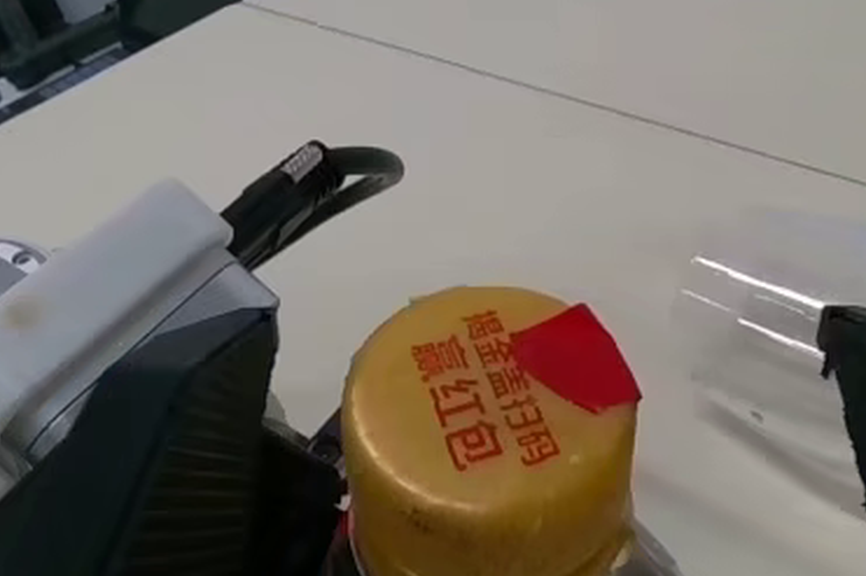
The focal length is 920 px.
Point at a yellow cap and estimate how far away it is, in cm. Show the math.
Position in the image: (491, 488)
Edges: (346, 462), (631, 462)
Apparent size = 631 - 346 = 285 px
Actual size: about 2.7 cm
Distance = focal length * actual size / apparent size = 920 * 2.7 / 285 = 8.7 cm
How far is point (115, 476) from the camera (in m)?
0.067
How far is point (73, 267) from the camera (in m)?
0.135
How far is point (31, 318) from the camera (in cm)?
12.9
